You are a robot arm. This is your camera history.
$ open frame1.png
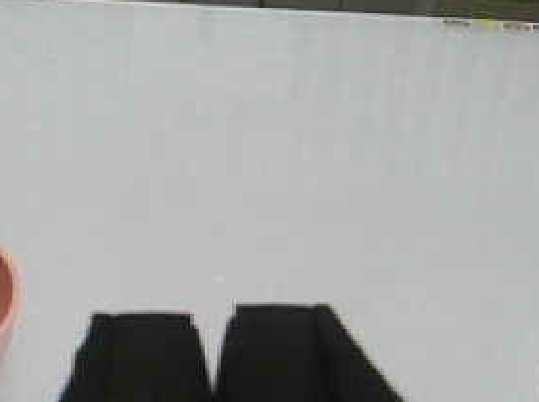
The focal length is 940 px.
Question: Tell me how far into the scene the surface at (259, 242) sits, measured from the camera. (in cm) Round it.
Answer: 52

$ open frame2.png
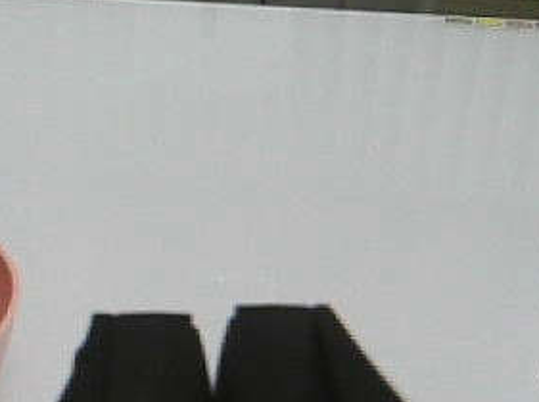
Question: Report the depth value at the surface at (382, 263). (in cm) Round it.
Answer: 51

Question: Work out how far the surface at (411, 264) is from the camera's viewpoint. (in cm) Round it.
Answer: 51

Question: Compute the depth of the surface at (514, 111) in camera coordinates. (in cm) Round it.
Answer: 71

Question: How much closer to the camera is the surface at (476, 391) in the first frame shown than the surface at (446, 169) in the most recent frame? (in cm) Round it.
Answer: 19

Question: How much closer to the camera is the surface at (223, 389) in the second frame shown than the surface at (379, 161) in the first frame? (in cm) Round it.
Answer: 52

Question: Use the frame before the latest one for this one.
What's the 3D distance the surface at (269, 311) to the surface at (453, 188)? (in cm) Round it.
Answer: 49

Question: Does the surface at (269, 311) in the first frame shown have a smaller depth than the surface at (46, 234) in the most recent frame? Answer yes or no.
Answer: yes

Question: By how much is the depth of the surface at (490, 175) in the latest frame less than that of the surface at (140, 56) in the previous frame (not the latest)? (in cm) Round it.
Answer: 15

